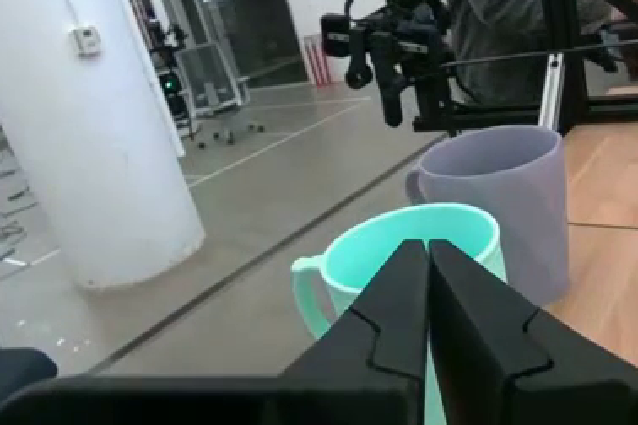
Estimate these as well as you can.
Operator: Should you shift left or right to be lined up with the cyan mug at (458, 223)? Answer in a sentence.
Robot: Relative to the gripper, the cyan mug at (458, 223) is on the right.
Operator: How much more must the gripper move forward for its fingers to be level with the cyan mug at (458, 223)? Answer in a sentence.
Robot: Looking down the gripper's axis, the fingertips are behind the cyan mug at (458, 223) by 147 mm.
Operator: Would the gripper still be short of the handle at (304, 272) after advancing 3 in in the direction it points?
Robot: Yes.
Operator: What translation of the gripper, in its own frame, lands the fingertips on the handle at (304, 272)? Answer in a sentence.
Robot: The TCP reaches the handle at (304, 272) after a tool-frame translation of 46 mm left, 75 mm down and 119 mm forward.
